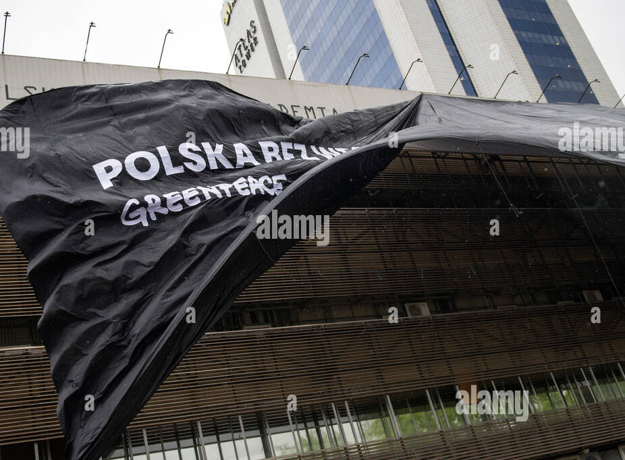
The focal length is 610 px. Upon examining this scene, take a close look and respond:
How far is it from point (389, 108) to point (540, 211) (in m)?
9.15

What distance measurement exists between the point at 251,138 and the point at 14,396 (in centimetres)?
638

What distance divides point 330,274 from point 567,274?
7.79 meters

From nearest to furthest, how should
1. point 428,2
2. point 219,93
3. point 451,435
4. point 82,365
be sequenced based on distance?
point 82,365
point 219,93
point 451,435
point 428,2

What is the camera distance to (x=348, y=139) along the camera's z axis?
36.2 feet

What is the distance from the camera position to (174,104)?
9605 mm

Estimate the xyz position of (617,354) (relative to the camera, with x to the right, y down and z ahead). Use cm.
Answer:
(856, 350, 1715)

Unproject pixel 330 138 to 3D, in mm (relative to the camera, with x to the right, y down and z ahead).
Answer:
(313, -1614, 10857)

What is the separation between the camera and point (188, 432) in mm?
12121

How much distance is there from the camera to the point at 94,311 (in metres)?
6.80

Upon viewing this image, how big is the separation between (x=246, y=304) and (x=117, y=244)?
6798mm

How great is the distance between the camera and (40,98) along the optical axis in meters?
8.74

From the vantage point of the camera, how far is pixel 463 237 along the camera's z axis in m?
17.5

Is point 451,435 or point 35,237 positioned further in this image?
point 451,435

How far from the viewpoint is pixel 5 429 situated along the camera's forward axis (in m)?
10.5

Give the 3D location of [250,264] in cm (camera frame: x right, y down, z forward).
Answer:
(-80, 44, 785)

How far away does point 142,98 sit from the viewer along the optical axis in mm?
9475

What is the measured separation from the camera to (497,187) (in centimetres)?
1914

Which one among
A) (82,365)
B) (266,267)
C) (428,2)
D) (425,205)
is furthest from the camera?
(428,2)

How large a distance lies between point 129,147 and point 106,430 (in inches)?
168

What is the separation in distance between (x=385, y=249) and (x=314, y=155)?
665cm

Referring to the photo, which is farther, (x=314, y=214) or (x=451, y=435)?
(x=451, y=435)

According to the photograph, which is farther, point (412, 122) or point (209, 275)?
point (412, 122)
